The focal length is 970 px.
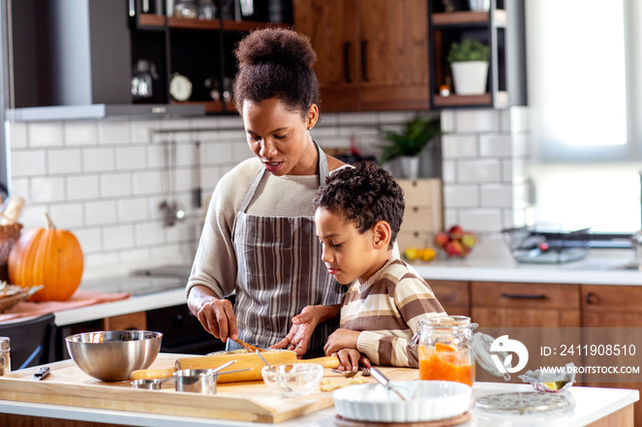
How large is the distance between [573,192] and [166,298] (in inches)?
91.1

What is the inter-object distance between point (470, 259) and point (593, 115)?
3.28 ft

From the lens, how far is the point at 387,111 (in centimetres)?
537

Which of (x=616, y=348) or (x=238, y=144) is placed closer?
(x=616, y=348)

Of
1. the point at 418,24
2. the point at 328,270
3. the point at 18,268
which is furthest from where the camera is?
the point at 418,24

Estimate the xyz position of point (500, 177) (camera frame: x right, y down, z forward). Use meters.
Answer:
(0.93, -0.19, 5.07)

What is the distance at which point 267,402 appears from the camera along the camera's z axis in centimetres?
192

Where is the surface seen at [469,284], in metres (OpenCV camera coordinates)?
(0.70, 0.33, 4.59)

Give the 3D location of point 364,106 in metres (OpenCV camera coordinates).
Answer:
(0.23, -0.56, 5.15)

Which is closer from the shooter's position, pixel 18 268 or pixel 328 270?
pixel 328 270

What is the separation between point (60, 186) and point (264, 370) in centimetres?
275

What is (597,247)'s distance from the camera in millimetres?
4997

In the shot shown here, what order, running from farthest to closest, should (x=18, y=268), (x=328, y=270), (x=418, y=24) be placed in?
(x=418, y=24), (x=18, y=268), (x=328, y=270)

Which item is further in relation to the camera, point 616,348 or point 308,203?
point 616,348

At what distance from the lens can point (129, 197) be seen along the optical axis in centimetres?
482

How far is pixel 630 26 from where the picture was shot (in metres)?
4.97

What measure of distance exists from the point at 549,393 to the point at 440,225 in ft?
10.5

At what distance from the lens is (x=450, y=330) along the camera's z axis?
78.1 inches

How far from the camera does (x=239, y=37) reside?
16.5 ft

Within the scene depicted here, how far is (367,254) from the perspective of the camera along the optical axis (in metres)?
2.33

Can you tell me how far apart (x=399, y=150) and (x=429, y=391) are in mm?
3438

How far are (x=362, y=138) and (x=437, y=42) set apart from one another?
2.61 feet

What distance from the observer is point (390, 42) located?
16.5 feet
